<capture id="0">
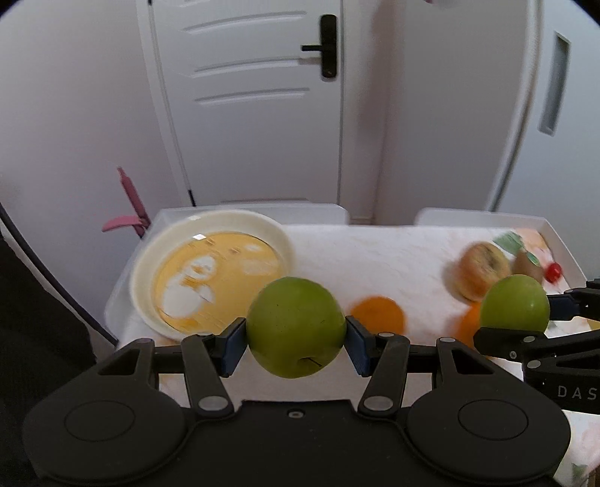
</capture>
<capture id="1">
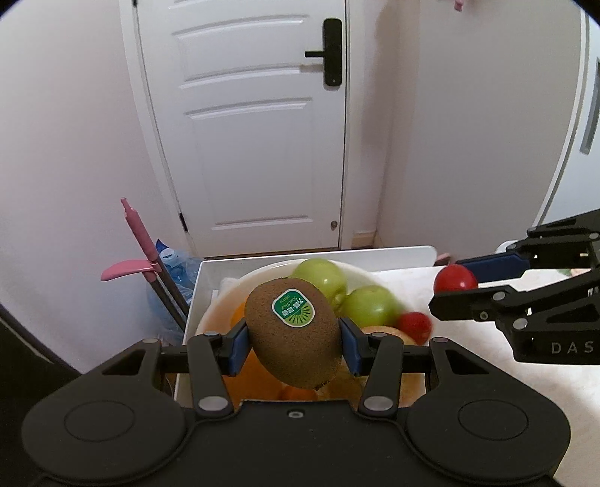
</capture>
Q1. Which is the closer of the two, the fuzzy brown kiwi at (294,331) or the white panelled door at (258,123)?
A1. fuzzy brown kiwi

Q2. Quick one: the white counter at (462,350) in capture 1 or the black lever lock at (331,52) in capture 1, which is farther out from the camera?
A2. black lever lock

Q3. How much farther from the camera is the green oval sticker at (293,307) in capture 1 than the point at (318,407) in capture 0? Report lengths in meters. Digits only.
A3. 0.070

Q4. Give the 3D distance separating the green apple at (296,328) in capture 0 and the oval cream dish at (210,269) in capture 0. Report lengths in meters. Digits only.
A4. 0.240

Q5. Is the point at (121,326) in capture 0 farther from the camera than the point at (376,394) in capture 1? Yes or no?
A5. Yes

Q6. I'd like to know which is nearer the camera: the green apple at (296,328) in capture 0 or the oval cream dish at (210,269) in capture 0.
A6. green apple

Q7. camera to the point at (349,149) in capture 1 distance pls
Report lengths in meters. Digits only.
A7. 1.081

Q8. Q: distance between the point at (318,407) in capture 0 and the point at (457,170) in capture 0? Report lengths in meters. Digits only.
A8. 0.638

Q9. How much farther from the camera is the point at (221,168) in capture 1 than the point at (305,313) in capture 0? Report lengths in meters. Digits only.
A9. 0.982

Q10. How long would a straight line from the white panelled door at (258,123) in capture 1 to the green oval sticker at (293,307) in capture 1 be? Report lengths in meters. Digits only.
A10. 1.027

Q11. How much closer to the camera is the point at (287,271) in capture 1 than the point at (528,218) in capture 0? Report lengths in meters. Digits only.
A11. 0.064

